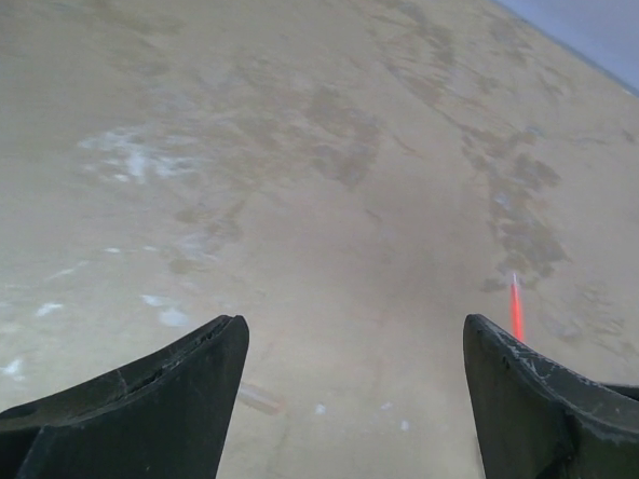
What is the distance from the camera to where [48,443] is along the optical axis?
6.3cm

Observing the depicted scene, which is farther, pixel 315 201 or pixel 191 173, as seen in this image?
pixel 315 201

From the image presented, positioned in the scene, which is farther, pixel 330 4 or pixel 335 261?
pixel 330 4

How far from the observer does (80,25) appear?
0.37m

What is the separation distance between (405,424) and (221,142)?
0.27 metres

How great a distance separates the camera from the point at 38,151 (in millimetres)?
336

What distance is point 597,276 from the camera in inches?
18.12

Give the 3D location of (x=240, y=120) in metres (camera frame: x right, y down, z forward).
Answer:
(-0.062, -0.096, 0.386)

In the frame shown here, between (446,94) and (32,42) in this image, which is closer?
(32,42)

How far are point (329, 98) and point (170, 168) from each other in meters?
0.15

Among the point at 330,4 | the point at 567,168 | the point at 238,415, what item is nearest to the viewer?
the point at 238,415

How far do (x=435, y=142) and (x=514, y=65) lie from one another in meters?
0.16

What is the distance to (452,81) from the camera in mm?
467

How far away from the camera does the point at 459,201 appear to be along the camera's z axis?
431 mm

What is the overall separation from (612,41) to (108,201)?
1.945 feet

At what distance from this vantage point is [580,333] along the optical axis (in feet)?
1.43

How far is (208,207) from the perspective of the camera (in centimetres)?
36.0

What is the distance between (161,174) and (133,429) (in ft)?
0.97

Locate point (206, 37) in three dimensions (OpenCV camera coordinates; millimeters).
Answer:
(-91, -166, 396)

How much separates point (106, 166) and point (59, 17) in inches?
4.69

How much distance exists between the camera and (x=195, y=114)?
0.38 m

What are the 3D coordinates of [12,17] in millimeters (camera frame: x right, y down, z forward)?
(-213, -155, 354)

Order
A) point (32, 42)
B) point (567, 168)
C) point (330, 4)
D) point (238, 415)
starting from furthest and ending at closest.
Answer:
point (567, 168)
point (330, 4)
point (32, 42)
point (238, 415)
